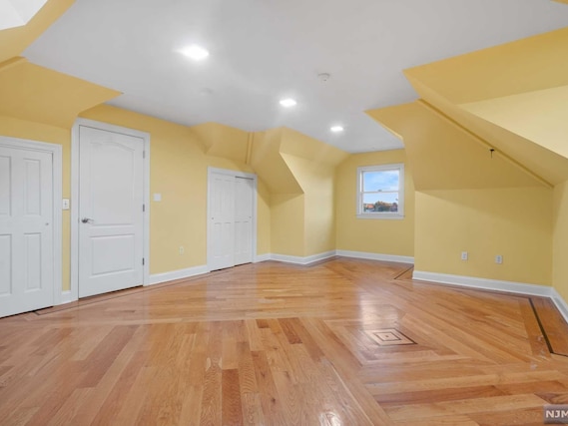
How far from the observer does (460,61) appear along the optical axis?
242 cm

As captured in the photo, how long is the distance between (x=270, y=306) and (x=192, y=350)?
1197mm

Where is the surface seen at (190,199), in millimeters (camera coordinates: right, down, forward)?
(-1537, -227, 4534)

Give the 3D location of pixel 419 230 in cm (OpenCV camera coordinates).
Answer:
(212, 28, 457)

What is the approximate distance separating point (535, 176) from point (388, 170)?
2735mm

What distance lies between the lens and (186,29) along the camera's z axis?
1983 millimetres

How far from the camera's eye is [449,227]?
171 inches

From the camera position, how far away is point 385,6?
1810 millimetres

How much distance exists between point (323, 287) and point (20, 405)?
3.26 m

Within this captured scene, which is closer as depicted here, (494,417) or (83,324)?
(494,417)

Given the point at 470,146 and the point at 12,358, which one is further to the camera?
the point at 470,146

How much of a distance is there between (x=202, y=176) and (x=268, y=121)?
4.79 feet

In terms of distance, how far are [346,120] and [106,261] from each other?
12.5 ft

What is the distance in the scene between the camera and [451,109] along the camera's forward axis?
2.94m

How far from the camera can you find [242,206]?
561 centimetres

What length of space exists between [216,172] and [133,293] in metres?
2.39

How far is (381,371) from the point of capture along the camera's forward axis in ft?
6.40

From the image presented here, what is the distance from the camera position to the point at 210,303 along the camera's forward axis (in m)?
3.26

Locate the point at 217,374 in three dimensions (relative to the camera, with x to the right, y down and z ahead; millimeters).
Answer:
(-446, 1069, 1849)

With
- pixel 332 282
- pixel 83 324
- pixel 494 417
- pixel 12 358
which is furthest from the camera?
pixel 332 282

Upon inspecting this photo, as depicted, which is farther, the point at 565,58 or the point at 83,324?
the point at 83,324

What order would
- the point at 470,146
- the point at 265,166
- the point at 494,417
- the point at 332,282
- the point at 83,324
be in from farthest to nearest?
the point at 265,166
the point at 332,282
the point at 470,146
the point at 83,324
the point at 494,417

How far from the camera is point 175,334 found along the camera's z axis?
2426 millimetres
